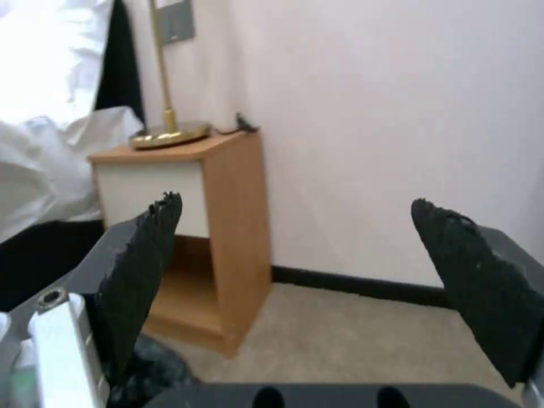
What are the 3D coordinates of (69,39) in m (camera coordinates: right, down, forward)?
(-0.652, -0.403, 0.885)

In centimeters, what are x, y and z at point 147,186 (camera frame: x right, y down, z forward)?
(-32.8, -3.9, 72.4)

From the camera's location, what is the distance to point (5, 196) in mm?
588

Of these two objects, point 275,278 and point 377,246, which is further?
point 275,278

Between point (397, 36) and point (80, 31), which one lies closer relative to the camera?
point (397, 36)

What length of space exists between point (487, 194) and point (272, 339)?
2.153 feet

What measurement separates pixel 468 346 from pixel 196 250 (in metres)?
0.922

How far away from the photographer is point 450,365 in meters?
0.677

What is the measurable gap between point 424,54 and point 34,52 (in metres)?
1.127

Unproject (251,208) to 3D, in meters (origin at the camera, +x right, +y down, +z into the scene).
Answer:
(-0.064, 0.006, 0.876)

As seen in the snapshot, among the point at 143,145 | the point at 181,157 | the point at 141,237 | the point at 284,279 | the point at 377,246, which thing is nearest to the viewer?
the point at 141,237

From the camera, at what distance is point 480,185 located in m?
0.727

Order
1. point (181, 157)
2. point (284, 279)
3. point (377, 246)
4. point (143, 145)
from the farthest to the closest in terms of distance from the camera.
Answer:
point (284, 279), point (377, 246), point (143, 145), point (181, 157)

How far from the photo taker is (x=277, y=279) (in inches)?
40.67

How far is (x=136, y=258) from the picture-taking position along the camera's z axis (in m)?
0.086

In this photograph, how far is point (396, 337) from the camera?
76.2cm

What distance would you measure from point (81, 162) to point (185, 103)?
377mm

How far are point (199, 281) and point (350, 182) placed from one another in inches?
22.31

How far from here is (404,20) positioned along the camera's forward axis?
2.339 feet

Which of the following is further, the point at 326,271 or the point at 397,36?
the point at 326,271

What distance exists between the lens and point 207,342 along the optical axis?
79.7 centimetres

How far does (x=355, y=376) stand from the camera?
682 millimetres

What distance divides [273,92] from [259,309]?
0.539 meters
